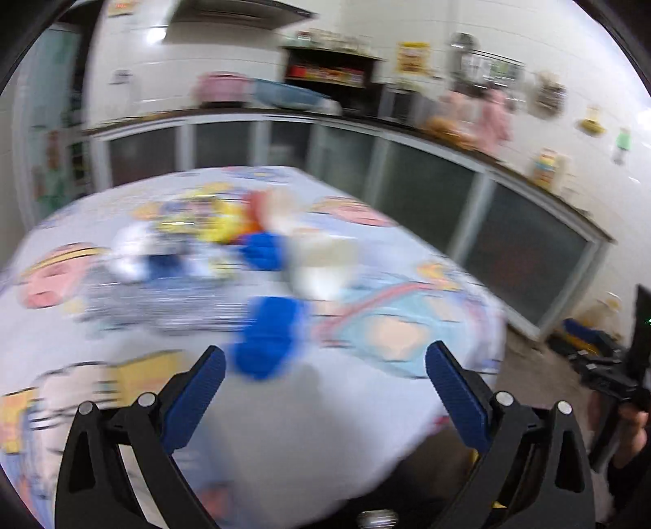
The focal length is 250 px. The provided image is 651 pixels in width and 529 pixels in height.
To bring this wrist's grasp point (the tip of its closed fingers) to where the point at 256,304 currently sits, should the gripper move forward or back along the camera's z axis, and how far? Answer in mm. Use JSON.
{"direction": "forward", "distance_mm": 76}

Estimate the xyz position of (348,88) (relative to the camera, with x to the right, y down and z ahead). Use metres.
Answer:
(0.206, -1.672, 1.739)

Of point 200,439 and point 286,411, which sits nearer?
point 200,439

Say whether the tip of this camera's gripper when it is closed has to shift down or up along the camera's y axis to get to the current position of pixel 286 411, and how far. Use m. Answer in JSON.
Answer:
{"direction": "down", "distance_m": 0.062}

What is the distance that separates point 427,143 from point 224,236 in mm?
1119

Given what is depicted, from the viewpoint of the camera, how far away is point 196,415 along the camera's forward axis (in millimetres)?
73

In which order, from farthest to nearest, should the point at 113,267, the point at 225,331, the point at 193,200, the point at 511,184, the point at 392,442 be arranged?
the point at 511,184
the point at 193,200
the point at 113,267
the point at 225,331
the point at 392,442

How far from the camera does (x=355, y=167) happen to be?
1.414 meters

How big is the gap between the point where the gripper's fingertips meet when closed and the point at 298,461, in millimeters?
89

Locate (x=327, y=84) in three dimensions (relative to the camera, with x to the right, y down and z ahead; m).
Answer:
(0.023, -1.704, 1.733)

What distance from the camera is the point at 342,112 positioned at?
173.9 cm

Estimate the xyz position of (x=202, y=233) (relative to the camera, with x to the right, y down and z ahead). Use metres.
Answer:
(-0.154, -0.056, 0.285)

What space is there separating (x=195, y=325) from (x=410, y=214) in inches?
49.27

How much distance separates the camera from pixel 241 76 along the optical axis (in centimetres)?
118.0

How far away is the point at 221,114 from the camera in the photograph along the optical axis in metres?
1.072

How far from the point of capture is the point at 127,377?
0.147 metres

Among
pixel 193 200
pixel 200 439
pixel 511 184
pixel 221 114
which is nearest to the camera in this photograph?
pixel 200 439

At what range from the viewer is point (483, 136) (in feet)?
3.265

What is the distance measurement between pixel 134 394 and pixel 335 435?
0.158 m

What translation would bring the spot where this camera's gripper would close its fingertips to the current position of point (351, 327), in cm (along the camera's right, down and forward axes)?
(2.6, 1.4, 10.9)

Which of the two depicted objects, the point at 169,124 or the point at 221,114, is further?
the point at 221,114

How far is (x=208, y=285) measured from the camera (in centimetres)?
25.1

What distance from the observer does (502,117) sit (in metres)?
0.881

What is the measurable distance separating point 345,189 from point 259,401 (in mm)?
1533

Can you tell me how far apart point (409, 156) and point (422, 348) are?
1178 mm

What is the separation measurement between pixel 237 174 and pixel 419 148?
91.3 centimetres

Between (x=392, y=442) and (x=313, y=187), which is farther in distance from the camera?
(x=313, y=187)
